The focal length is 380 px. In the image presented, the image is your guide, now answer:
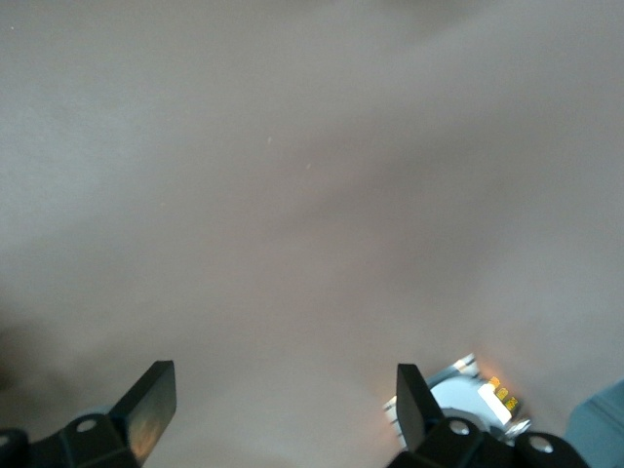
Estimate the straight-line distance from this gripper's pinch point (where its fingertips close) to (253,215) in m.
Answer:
0.412

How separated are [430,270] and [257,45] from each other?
1.456 feet

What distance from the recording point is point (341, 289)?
0.626 meters

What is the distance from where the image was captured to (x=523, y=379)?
782mm

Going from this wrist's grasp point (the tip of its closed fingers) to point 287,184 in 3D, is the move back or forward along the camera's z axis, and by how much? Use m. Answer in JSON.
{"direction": "forward", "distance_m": 0.391}

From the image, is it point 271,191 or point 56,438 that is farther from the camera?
point 271,191

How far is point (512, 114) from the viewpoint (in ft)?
1.959

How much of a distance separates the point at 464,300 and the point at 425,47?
1.419 feet

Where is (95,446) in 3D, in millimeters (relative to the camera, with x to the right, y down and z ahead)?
(-58, 56, 99)

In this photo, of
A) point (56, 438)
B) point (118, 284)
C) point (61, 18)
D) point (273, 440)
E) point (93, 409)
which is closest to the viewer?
point (56, 438)

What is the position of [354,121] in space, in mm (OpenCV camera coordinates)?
(58, -166, 548)

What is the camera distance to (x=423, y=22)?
0.527 metres

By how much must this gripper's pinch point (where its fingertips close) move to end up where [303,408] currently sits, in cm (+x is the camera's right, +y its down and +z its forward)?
(-0.9, 25.4, 52.0)

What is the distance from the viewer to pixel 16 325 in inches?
20.93

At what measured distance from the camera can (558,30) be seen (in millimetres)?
572

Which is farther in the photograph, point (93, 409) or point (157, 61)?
point (93, 409)

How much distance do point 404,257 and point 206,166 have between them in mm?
347

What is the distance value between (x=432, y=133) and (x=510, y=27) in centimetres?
18.8

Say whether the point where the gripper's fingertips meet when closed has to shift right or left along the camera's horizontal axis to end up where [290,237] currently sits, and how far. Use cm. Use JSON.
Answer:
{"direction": "left", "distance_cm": 2.7}

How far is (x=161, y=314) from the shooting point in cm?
57.3

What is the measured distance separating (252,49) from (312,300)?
0.383 meters

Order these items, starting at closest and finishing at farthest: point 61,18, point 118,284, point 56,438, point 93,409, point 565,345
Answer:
point 56,438, point 61,18, point 118,284, point 93,409, point 565,345

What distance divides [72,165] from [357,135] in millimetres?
388

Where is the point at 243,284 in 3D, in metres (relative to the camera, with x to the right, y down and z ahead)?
(-0.111, 0.076, 0.587)

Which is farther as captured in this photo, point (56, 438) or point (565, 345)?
point (565, 345)

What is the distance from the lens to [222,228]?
55.4 cm

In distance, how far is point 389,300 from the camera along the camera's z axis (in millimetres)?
653
